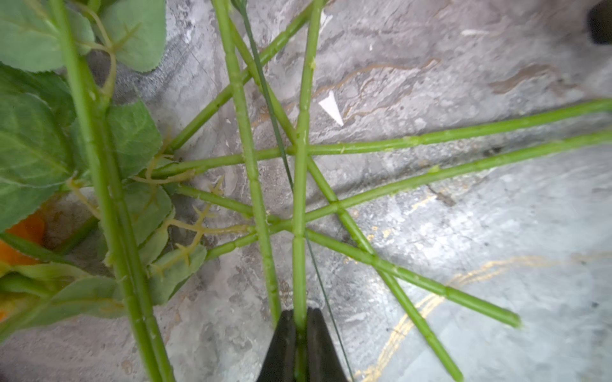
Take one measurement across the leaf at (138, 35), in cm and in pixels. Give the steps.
Actual span ≈ 3.0 cm
Endpoints: (108, 35), (165, 35)
Apparent span = 165 - 108 = 57 px
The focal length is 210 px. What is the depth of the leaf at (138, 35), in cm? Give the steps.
Distance from the camera = focal length × actual span / apparent span = 210 × 3.0 / 57 = 11.1 cm
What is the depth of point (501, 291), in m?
0.112
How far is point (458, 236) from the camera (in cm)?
11.4
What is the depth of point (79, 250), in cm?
13.5
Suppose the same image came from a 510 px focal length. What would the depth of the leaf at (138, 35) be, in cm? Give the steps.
Distance from the camera = focal length × actual span / apparent span = 510 × 3.0 / 57 = 26.8 cm
